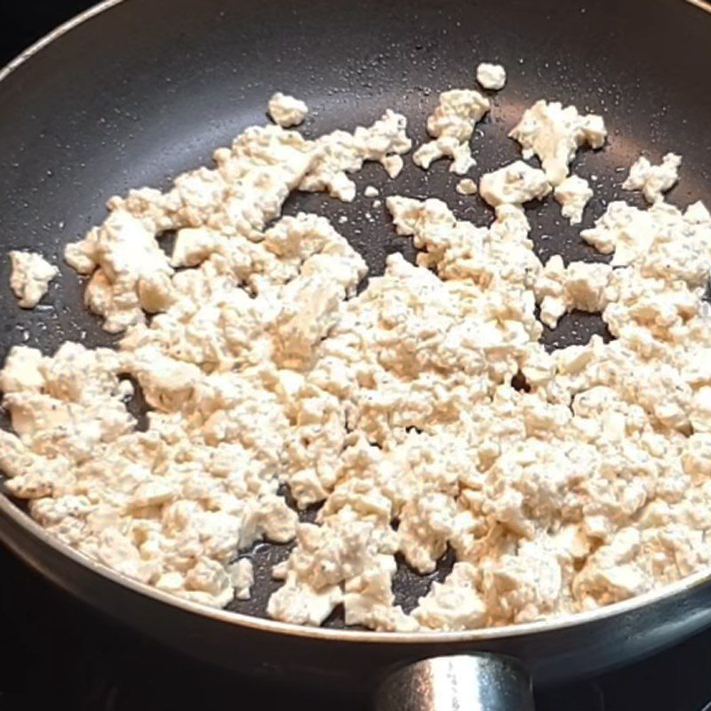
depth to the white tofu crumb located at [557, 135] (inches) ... 21
